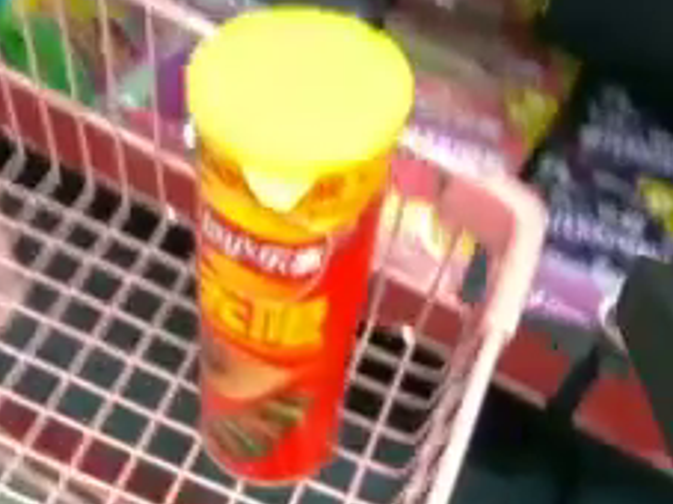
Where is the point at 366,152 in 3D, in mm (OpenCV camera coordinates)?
(8, -29, 296)

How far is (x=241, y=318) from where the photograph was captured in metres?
0.35

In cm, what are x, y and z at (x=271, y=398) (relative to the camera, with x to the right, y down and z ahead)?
(-2.6, 5.8, 38.4)

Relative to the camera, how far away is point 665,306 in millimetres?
124

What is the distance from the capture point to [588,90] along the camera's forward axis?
80.8 centimetres

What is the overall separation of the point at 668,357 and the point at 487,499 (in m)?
0.92

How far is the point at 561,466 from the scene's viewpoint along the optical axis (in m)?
1.04

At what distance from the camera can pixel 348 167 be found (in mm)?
295

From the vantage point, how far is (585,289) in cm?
66.7

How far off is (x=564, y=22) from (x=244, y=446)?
531 mm

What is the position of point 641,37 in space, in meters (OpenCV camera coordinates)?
(0.231, -0.164, 0.811)

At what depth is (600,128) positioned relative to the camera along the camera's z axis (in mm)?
774

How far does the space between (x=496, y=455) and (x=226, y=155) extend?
794 millimetres

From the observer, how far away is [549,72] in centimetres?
79.9

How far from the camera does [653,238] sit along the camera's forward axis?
28.11 inches

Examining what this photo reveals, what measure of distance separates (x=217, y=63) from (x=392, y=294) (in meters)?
0.37
